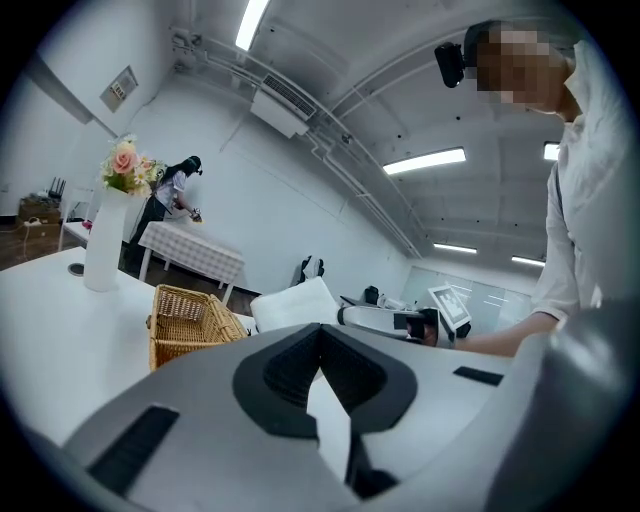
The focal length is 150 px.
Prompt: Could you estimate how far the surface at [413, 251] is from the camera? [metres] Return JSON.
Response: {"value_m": 4.696}

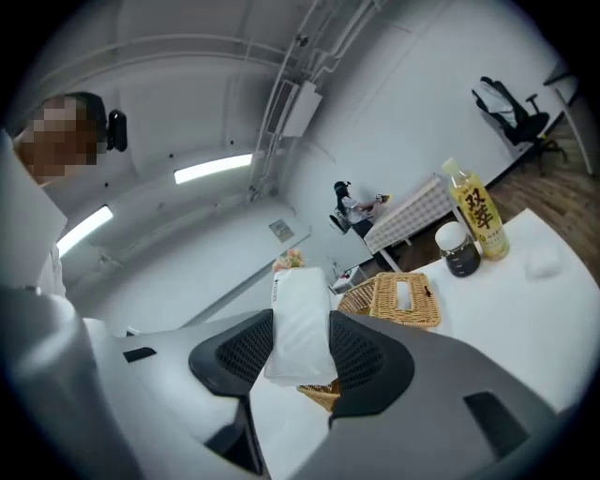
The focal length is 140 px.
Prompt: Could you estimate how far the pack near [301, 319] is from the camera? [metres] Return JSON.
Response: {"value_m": 0.101}

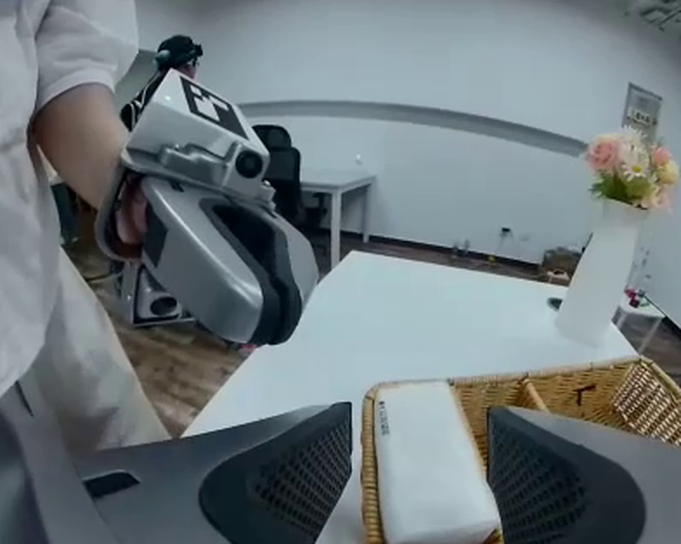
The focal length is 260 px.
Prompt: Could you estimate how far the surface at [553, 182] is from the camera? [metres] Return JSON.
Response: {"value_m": 1.849}

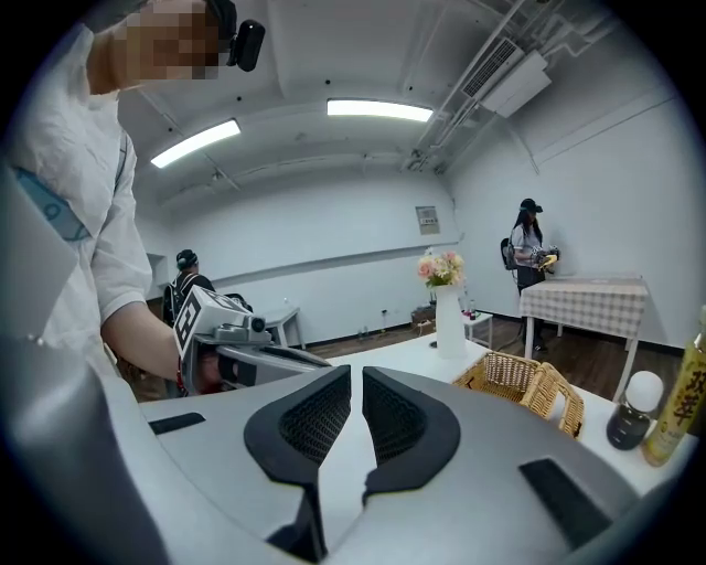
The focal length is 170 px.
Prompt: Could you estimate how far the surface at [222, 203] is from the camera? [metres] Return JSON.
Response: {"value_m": 2.303}

